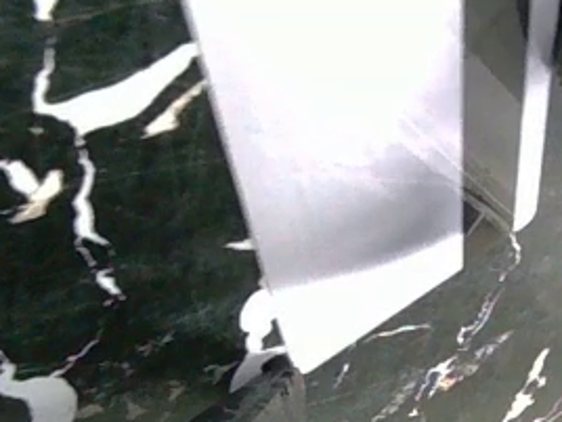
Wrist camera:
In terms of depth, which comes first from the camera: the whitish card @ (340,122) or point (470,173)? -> The whitish card @ (340,122)
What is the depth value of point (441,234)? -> About 15.2 centimeters
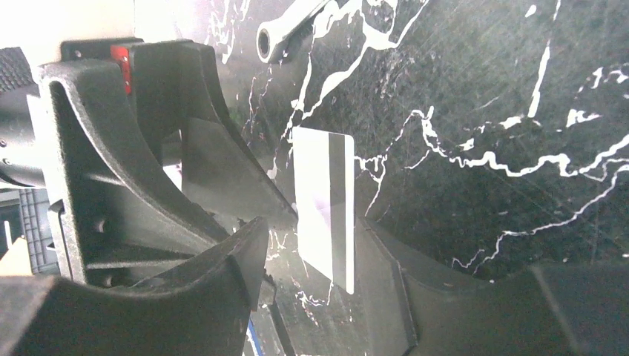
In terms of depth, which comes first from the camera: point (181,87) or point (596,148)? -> Point (596,148)
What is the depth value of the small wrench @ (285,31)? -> About 16.5 centimeters
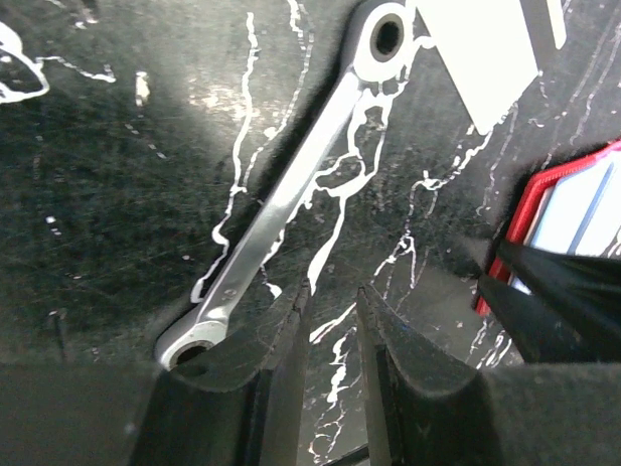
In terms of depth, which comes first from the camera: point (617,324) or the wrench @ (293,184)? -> The wrench @ (293,184)
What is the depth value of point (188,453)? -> About 4.6 centimeters
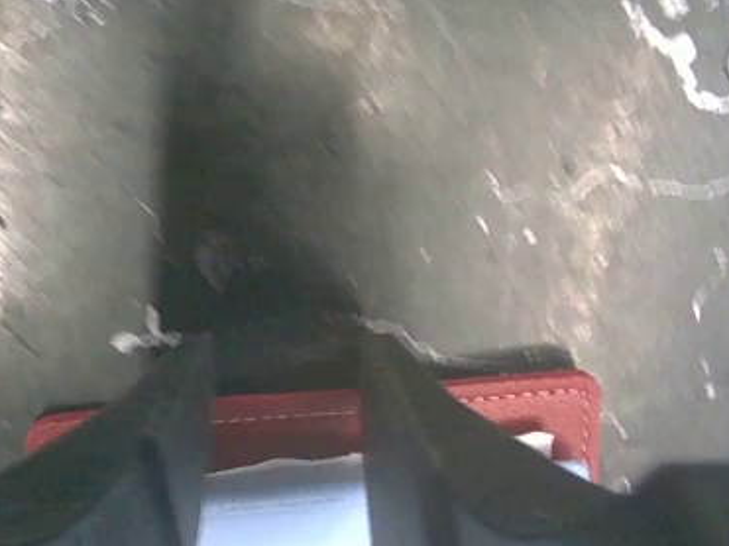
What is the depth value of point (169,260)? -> About 14.5 centimeters
